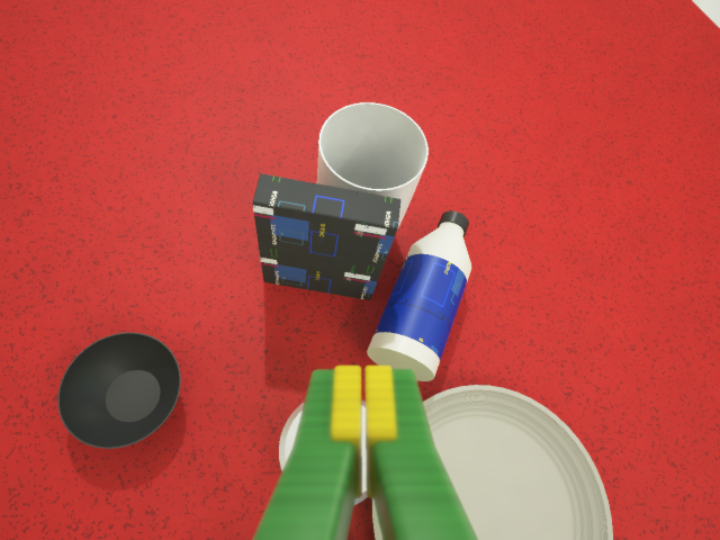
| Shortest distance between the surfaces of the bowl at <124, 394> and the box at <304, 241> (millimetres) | 106 mm |
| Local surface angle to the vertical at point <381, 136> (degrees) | 1 deg |
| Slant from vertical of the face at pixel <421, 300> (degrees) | 80 deg |
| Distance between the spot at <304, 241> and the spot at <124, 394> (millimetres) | 207 mm |
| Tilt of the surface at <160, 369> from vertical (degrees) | 42 deg |
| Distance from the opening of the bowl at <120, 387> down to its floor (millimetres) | 33 mm |
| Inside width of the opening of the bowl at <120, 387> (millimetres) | 90 mm |
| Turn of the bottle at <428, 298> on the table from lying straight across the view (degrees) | 67 deg |
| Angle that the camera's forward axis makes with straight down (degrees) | 26 deg |
